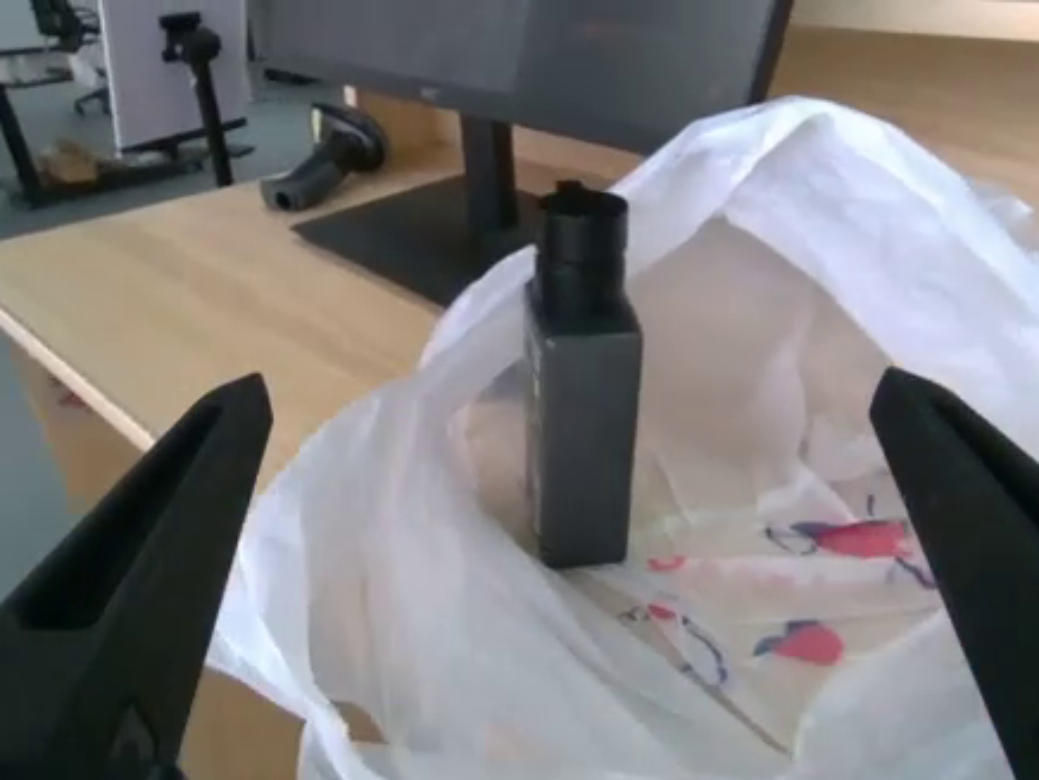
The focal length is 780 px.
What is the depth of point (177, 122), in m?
1.019
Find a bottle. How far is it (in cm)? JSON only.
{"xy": [581, 391], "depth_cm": 26.6}
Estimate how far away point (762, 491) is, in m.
0.333
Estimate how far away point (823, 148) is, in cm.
30.9
